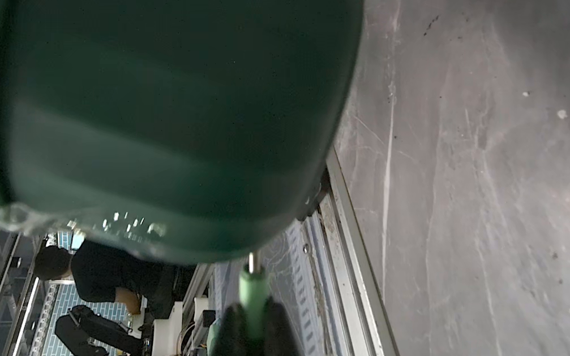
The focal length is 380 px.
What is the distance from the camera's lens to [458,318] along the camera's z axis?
24.9 centimetres

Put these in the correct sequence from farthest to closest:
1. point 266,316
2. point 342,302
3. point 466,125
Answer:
point 342,302 → point 466,125 → point 266,316

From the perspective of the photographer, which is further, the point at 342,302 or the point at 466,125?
the point at 342,302

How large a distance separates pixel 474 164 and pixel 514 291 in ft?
0.212

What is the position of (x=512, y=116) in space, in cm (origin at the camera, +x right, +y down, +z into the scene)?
(12.1, -3.3, 21.8)

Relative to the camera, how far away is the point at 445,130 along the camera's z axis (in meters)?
0.263

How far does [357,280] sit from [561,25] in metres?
0.224

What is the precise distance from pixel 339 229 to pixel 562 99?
215 mm

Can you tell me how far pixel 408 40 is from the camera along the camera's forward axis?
30.0 cm

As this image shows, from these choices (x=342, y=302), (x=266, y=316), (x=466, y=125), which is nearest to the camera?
(x=266, y=316)

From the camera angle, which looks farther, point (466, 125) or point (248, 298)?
point (466, 125)

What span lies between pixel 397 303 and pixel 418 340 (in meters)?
0.026

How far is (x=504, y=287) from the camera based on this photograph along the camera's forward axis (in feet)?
0.731

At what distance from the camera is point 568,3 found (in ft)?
0.627

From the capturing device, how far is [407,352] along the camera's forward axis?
28.8 centimetres

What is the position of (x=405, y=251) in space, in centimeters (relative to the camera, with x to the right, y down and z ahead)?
(8.3, 4.5, 29.4)

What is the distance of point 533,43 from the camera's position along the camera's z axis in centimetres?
20.7

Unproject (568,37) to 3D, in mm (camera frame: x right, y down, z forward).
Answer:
(136, -65, 192)

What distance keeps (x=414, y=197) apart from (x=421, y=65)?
0.294 ft

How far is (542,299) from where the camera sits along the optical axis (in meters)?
0.205

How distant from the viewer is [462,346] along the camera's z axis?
0.809 ft

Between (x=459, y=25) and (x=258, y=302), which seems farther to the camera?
(x=459, y=25)

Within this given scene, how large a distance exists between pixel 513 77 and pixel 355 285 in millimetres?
199
